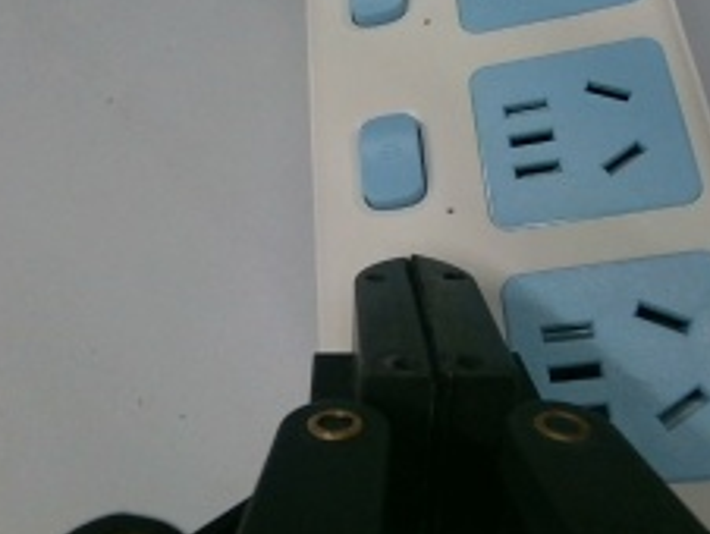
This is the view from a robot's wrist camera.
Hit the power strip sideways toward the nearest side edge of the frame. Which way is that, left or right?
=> Right.
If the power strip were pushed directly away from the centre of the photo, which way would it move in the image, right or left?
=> Right.
